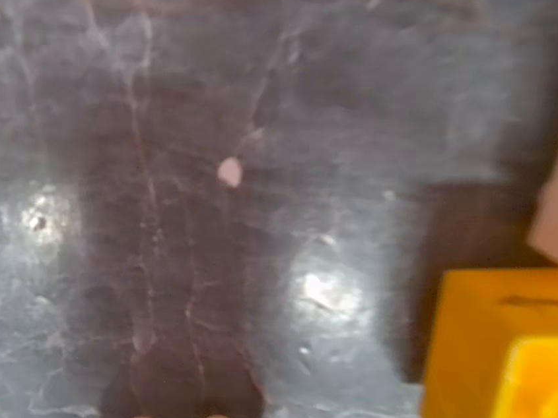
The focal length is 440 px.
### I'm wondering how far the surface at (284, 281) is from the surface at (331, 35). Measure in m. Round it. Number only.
0.04

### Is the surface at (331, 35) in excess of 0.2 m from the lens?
no

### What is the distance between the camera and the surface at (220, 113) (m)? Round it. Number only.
0.08

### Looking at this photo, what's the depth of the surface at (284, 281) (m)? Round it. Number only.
0.09

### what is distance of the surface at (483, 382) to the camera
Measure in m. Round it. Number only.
0.08

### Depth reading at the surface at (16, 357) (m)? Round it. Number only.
0.08

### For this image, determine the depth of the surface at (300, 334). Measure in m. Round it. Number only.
0.10

